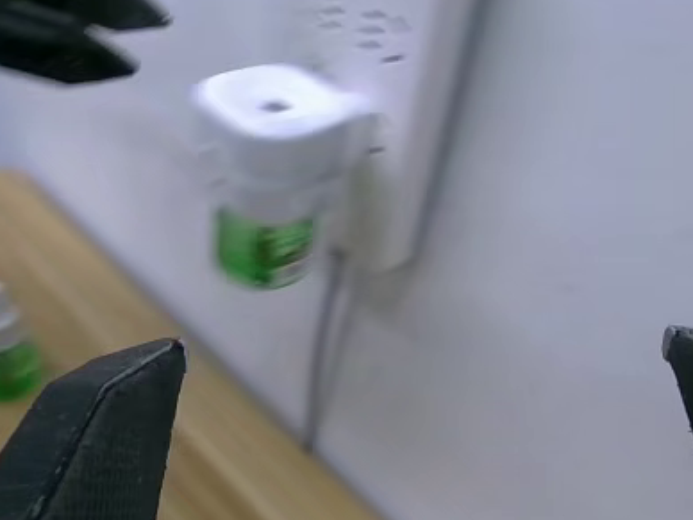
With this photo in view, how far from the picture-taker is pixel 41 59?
30.2 cm

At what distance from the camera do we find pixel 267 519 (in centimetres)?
38.2

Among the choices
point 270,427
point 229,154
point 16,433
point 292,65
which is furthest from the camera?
point 270,427

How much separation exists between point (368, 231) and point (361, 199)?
0.050 ft

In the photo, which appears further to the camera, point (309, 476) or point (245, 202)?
point (309, 476)

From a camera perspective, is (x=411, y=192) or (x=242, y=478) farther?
(x=242, y=478)

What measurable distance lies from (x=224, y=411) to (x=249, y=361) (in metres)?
0.054

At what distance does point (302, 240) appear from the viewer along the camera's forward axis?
29.3 centimetres

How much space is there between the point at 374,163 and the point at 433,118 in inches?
1.53

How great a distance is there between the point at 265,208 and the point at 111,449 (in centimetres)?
20.2

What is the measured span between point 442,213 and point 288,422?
0.190m

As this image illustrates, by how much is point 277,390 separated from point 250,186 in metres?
0.232

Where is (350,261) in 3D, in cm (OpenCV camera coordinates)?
(0.3, 0.2, 38.5)

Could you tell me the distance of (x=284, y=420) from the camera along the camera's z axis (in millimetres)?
443

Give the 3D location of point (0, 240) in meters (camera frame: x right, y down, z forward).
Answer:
(-0.279, -0.015, 0.574)

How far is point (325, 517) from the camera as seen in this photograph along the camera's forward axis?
0.389m

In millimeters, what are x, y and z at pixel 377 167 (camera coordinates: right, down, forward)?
(14, -40, 313)

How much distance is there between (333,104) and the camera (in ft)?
0.932

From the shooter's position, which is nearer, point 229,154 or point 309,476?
point 229,154

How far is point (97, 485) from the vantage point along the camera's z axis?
7.2 centimetres

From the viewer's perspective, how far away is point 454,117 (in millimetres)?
305

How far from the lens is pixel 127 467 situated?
8.1cm

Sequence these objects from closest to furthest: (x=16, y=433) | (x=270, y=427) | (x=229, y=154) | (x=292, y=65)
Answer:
(x=16, y=433), (x=229, y=154), (x=292, y=65), (x=270, y=427)
